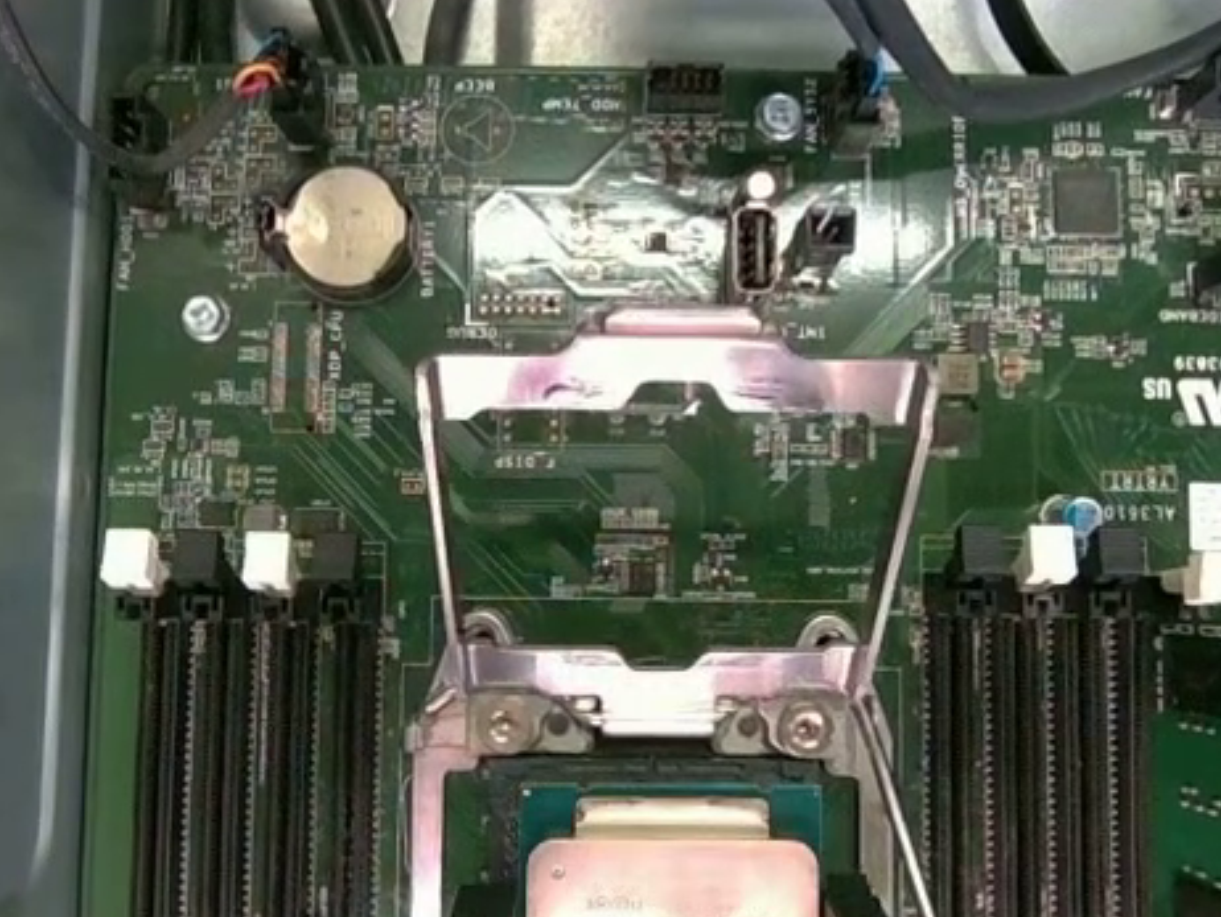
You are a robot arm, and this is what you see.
Measured point to point, the green motherboard at (1161,310) and the chip at (1084,191) are 24 mm apart.
The estimated width of the chip at (1084,191) is 11 mm.
The depth of the green motherboard is 174 mm.
